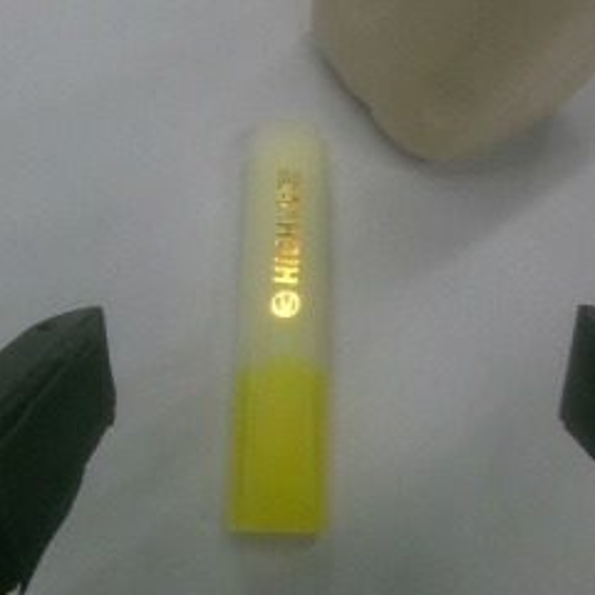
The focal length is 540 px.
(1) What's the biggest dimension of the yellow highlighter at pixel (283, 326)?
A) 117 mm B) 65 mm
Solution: A)
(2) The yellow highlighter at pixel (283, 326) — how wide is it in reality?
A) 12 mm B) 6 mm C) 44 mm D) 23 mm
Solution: D)
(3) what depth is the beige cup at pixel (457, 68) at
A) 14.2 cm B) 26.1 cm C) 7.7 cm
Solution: A)
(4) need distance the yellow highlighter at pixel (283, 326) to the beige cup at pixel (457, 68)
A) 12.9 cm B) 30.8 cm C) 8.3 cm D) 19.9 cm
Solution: C)
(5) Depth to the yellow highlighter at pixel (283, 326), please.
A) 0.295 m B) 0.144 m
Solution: B)
